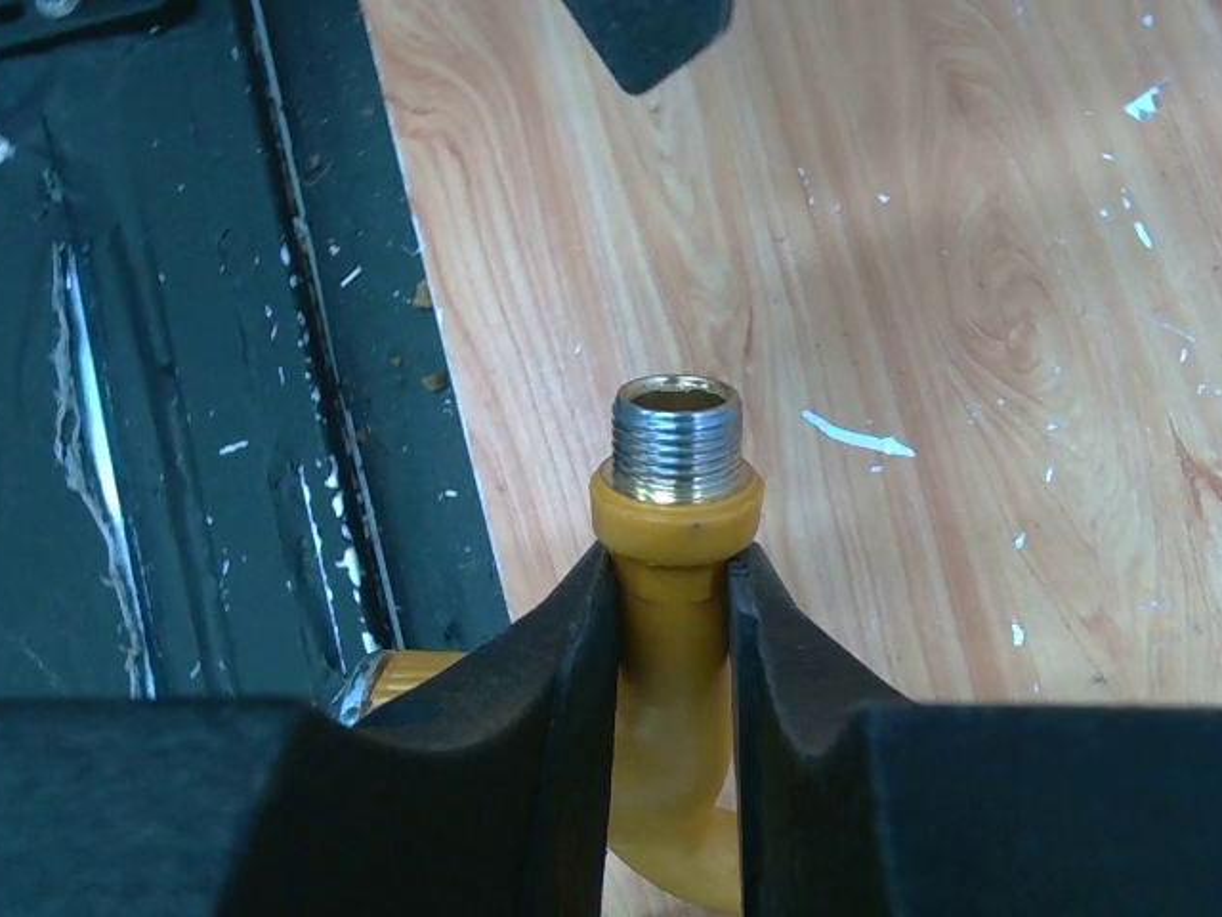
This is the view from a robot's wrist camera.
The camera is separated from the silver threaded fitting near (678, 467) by 119 millimeters.
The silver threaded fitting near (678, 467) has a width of 19 millimeters.
